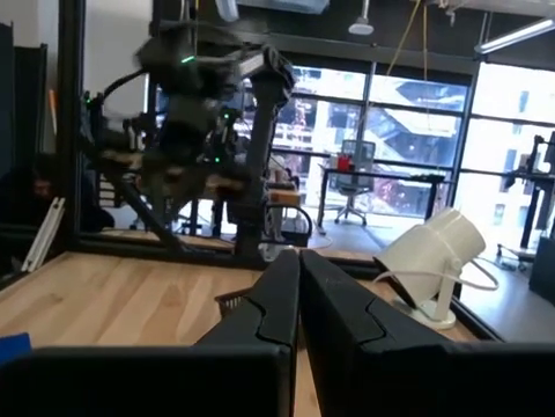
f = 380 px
I want to know how far point (66, 155) is from the camera. Roughly is fine.
From the lens, point (66, 155) is about 0.7 m away.
Point (350, 173) is how far from the camera? Roughly is fine.
Point (350, 173) appears at a camera distance of 4.4 m.
Estimate the real-world distance between point (517, 218) and point (495, 81). Roughly is fine.
The segment joining point (517, 218) and point (495, 81) has a length of 1.5 m.
